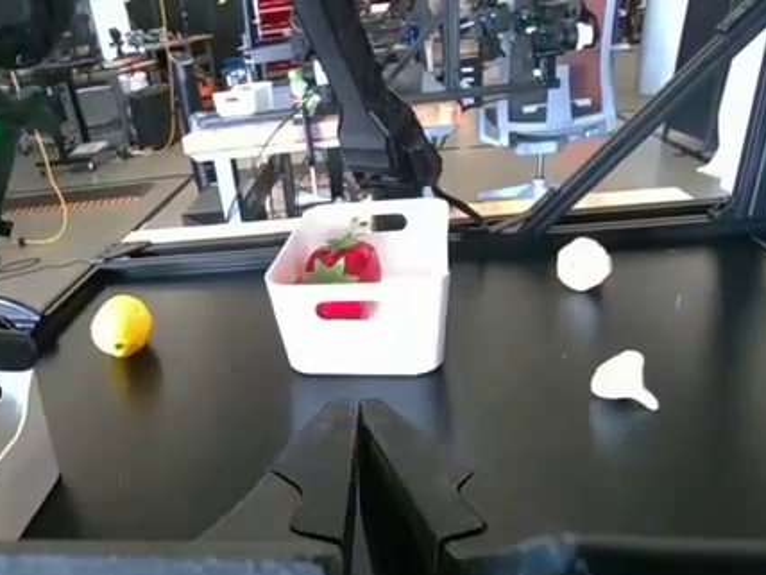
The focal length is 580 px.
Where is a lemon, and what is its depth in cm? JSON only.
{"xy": [120, 323], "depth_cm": 51.2}
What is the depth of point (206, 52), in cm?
448.4
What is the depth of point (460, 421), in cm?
38.8
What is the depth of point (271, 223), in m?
0.808
